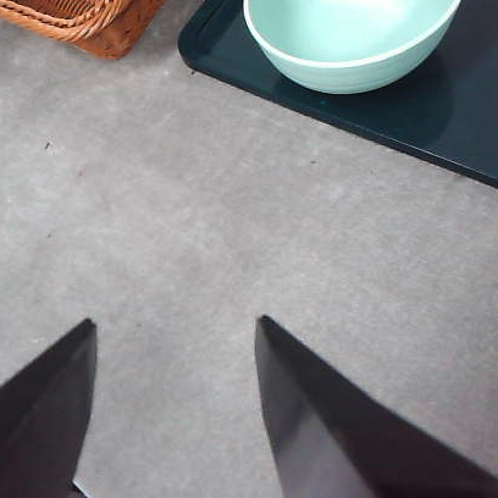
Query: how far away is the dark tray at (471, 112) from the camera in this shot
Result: About 31.2 cm.
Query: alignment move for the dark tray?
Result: Jog 16.8 cm to the right and 0.7 cm up.
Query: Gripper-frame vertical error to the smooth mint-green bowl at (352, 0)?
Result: The up/down move of the end effector in its own frame that lines it up with the smooth mint-green bowl at (352, 0) is 6.5 cm up.
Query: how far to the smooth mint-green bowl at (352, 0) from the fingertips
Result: 31.7 cm, roughly.
